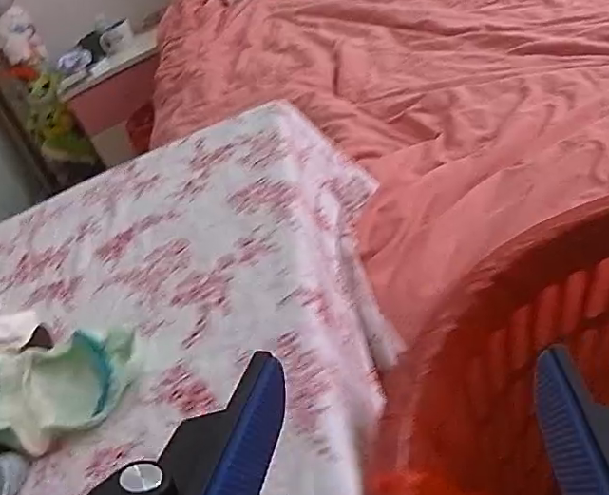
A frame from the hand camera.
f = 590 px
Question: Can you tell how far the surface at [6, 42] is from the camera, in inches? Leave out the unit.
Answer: 75.1

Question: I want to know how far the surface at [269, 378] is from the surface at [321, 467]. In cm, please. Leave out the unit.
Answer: 12.1

